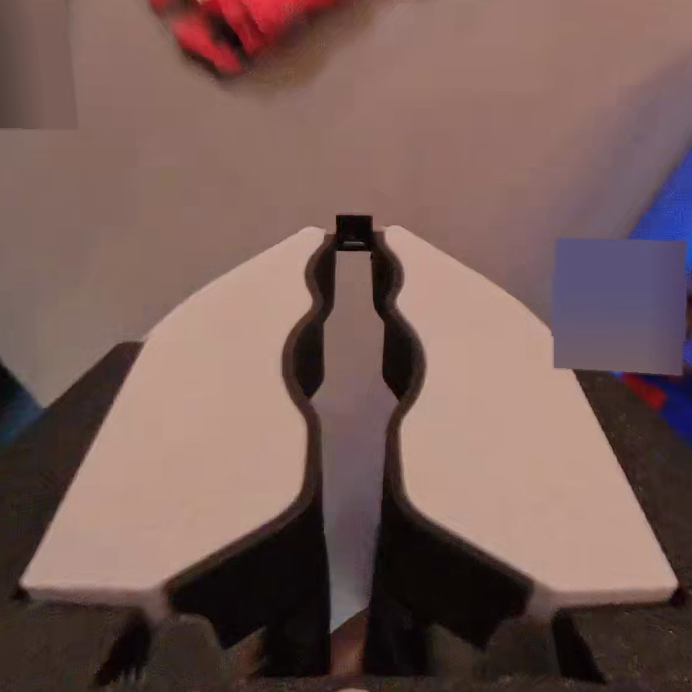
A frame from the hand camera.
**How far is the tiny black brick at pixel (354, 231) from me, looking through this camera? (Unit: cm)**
14.4 cm.

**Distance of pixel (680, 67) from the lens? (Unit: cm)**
24.3 cm.

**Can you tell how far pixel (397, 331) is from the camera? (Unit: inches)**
4.0 in.

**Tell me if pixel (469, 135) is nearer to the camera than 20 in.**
Yes.

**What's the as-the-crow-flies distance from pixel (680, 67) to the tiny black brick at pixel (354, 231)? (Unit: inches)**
7.2 in.

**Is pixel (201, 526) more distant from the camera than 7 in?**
No.

